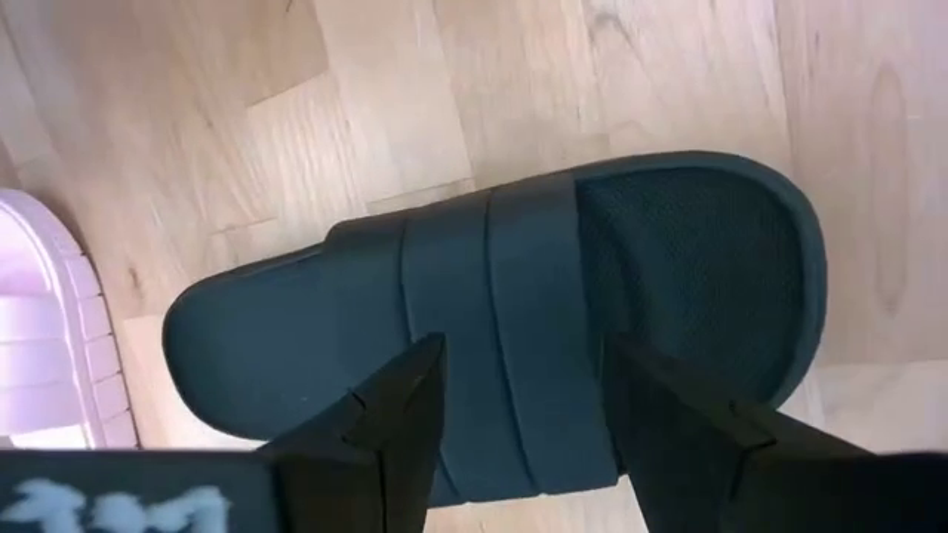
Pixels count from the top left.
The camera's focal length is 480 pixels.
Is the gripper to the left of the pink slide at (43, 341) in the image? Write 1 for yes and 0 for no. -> 0
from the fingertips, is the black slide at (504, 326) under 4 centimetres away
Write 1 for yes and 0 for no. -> 1
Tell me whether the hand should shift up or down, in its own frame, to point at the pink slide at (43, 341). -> down
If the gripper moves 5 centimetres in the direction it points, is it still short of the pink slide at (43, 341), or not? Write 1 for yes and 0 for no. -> 1
